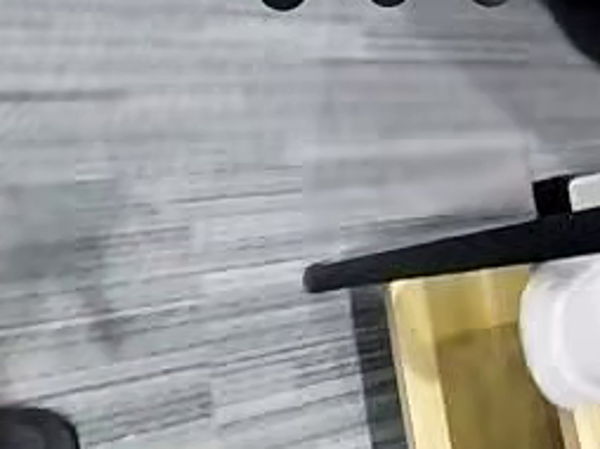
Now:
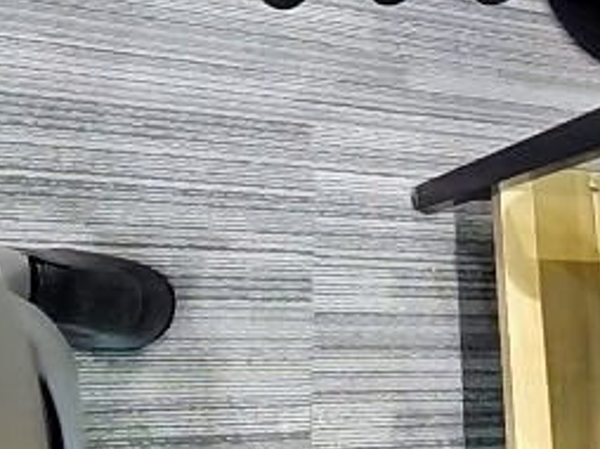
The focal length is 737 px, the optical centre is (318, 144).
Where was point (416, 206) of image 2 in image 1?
[310, 289]
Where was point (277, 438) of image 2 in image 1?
out of view
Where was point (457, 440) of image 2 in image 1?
out of view
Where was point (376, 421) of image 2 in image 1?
out of view
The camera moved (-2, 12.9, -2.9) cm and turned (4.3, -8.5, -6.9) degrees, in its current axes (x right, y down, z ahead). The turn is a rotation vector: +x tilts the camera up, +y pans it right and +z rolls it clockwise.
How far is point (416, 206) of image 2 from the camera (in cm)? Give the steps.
Same point in image 1: (310, 289)
Lens distortion: small
Without the rotation = (310, 289) rotated by (-4.3, 8.5, 6.9) degrees = (399, 353)
Shift in y = 353 - 206 = 147 px
Pixels from centre = 353 - 144 = 209 px
Depth = (focal length * move down - pixels from centre * move ahead) / shift = (737 * 12.9 - 209 * (-2.9)) / 147 = (9507.3 - (-606.1)) / 147 = 10113.4 / 147 = 68.8 cm
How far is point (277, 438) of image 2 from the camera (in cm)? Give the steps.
Same point in image 1: out of view, so can't triangulate
Depth by eye ≈ 59.5 cm
